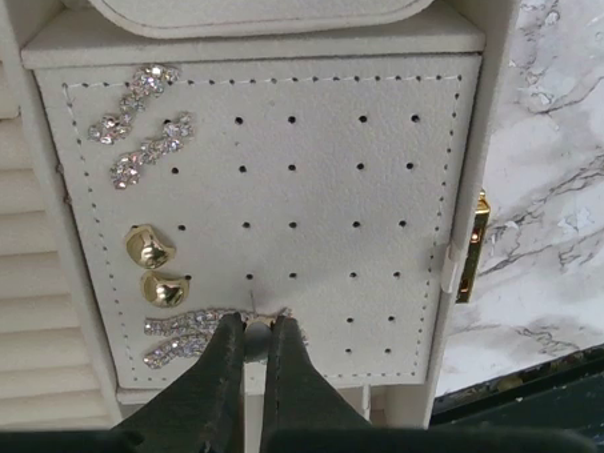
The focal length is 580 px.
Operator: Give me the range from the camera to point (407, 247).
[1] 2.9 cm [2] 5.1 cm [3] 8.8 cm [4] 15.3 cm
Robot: [4]
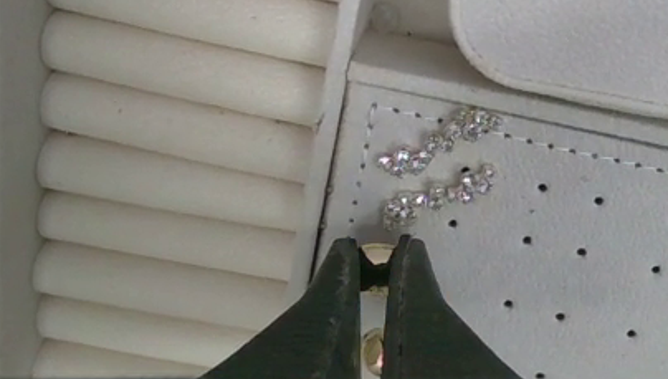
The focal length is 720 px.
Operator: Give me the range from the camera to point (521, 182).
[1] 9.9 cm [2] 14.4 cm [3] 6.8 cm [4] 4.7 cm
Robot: [2]
